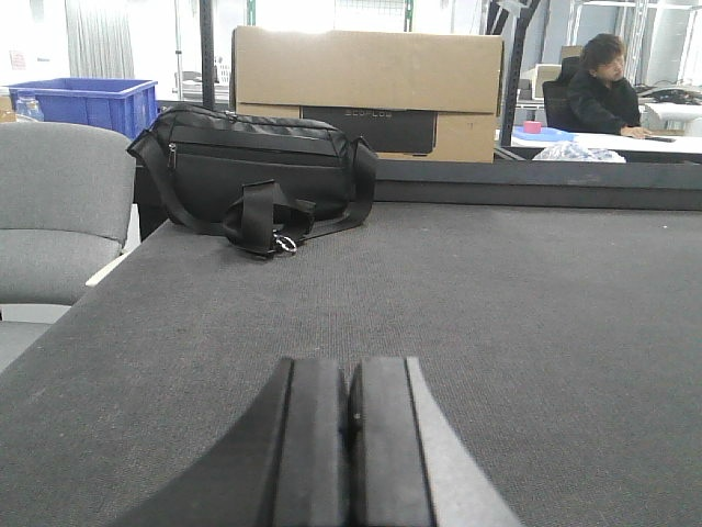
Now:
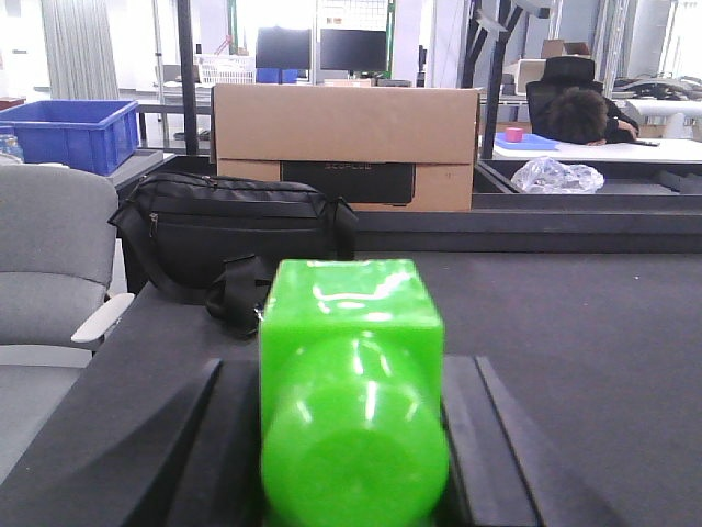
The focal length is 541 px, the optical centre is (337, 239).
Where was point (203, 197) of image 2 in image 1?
[222, 128]
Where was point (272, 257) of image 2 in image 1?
[291, 193]
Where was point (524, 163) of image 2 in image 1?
[543, 148]
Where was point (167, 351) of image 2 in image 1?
[183, 267]
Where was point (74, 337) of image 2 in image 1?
[88, 283]
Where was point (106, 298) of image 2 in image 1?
[121, 253]
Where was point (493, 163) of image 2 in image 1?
[511, 148]
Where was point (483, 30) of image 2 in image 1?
[503, 11]
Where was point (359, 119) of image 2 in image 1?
[380, 64]
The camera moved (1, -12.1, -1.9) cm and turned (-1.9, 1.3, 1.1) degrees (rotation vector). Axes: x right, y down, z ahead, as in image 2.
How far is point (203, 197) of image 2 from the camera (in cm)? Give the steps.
Match in image 1: (222, 128)
Lens distortion: small
Without the rotation = (222, 128) rotated by (1.9, -1.3, -1.1) degrees = (206, 111)
Disparity in y = 111 - 197 = -86 px
Pixels from centre = 111 - 239 = -128 px
Depth = (focal length * move down - pixels from centre * move ahead) / disparity = (541 * (-12.1) - (-128) * (-1.9)) / (-86) = (-6546.1 - 243.2) / (-86) = -6789.3 / (-86) = 78.9 cm
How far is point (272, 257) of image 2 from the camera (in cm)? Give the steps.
Match in image 1: (291, 193)
Lens distortion: small
Without the rotation = (291, 193) rotated by (1.9, -1.3, -1.1) degrees = (277, 176)
Disparity in y = 176 - 257 = -81 px
Pixels from centre = 176 - 239 = -63 px
Depth = (focal length * move down - pixels from centre * move ahead) / disparity = (541 * (-12.1) - (-63) * (-1.9)) / (-81) = (-6546.1 - 119.7) / (-81) = -6665.8 / (-81) = 82.3 cm
